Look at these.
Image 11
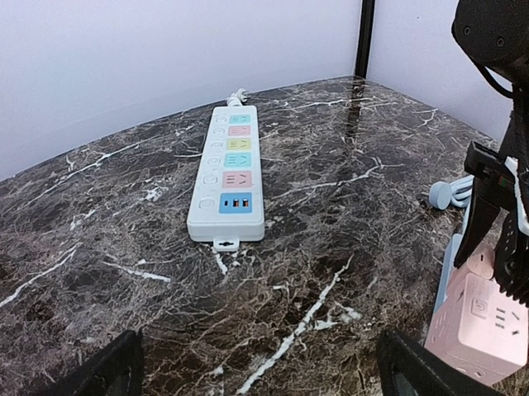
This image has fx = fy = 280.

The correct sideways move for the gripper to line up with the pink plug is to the right.
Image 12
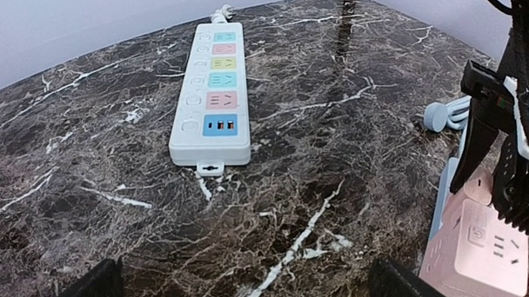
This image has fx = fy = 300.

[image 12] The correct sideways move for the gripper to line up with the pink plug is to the right.
